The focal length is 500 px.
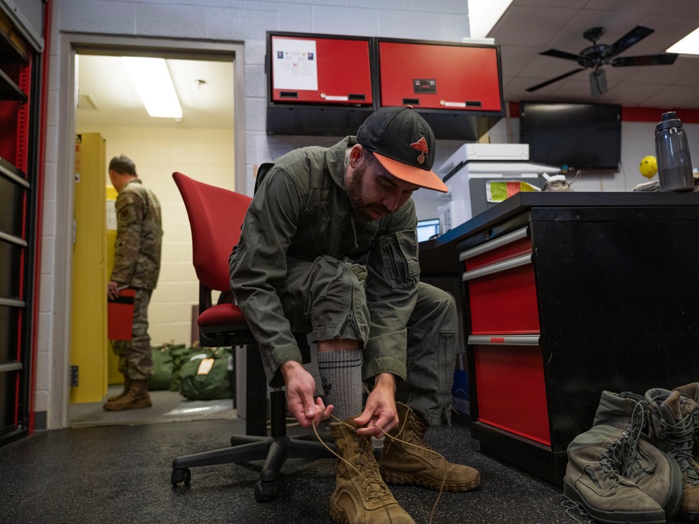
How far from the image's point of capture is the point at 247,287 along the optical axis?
3.43ft

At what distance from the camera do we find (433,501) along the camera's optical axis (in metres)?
1.11

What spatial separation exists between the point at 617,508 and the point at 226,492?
2.90ft

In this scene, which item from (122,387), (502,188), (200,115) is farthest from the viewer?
(200,115)

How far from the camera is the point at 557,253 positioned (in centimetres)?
118

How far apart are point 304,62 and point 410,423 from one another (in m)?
1.81

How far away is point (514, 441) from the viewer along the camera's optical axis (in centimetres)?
130

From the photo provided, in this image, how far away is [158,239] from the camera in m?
3.29

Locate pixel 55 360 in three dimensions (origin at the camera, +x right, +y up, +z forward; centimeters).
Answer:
(-136, -46, 236)

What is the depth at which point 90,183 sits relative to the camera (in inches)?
114

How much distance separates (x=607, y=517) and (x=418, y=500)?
384 mm

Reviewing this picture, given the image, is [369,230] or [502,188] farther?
[502,188]

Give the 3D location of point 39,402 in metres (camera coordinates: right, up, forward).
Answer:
(-1.41, -0.64, 2.31)

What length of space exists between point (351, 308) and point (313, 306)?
0.30ft

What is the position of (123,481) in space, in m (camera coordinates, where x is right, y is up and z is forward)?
(-0.63, -0.61, 1.40)

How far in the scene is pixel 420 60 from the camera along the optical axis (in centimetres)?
251

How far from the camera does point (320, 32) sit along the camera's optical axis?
2.69 metres

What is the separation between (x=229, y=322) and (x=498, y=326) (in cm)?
74

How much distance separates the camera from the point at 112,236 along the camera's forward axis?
4.07 metres

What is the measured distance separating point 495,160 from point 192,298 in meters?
3.71

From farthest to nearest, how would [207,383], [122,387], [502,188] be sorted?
[122,387]
[207,383]
[502,188]

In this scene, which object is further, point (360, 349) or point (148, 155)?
point (148, 155)

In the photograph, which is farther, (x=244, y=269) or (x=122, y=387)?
(x=122, y=387)
